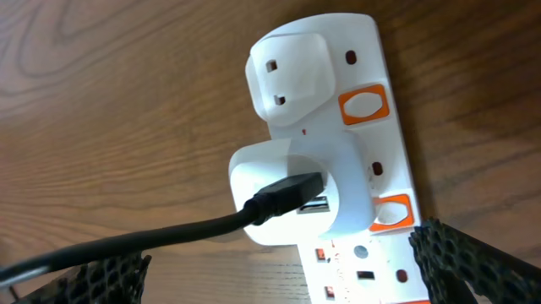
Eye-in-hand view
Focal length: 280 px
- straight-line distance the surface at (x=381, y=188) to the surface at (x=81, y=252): 12.0 centimeters
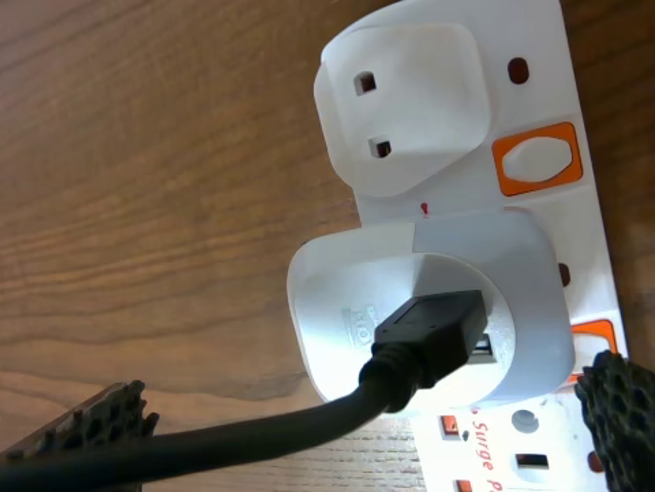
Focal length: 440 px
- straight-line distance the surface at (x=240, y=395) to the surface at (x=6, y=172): 18.2 centimeters
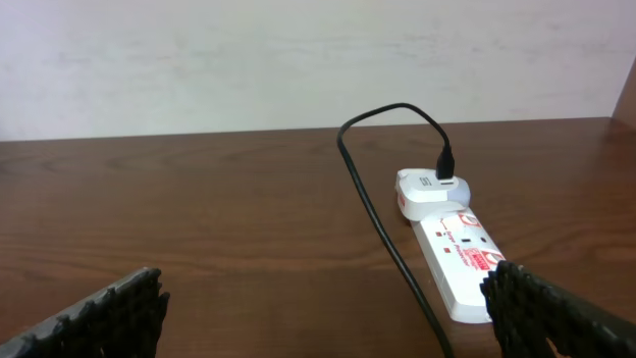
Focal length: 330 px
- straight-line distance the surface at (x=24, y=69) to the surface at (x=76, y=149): 15.1 centimeters
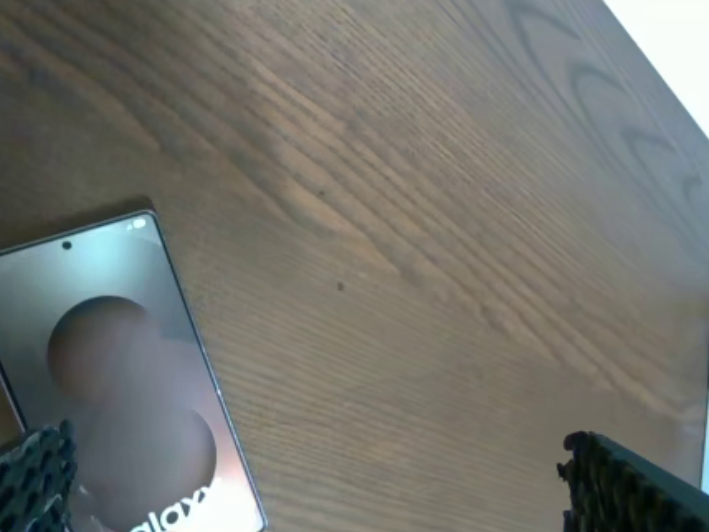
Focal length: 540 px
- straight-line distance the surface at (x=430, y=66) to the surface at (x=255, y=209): 17.2 centimeters
